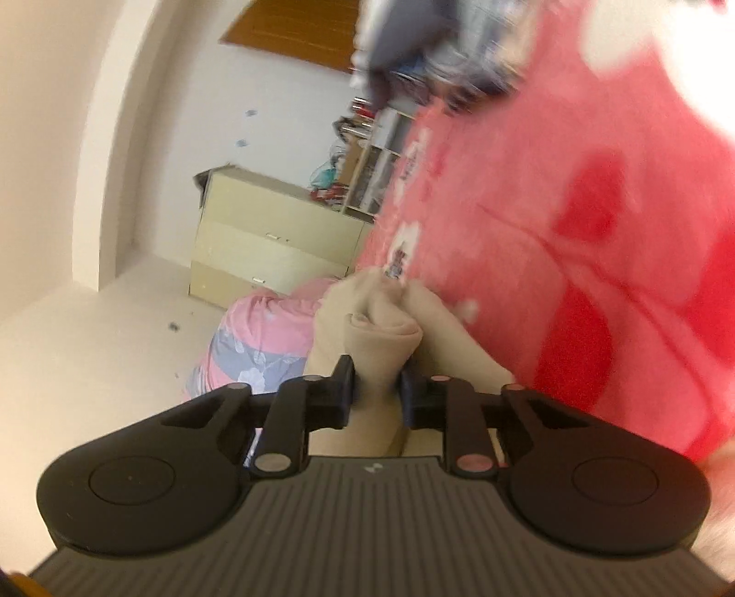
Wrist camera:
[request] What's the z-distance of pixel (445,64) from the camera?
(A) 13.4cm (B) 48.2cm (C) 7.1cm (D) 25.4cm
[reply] D
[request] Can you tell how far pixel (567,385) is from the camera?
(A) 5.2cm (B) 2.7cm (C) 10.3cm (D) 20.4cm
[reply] C
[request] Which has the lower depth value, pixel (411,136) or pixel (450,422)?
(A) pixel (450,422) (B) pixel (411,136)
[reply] A
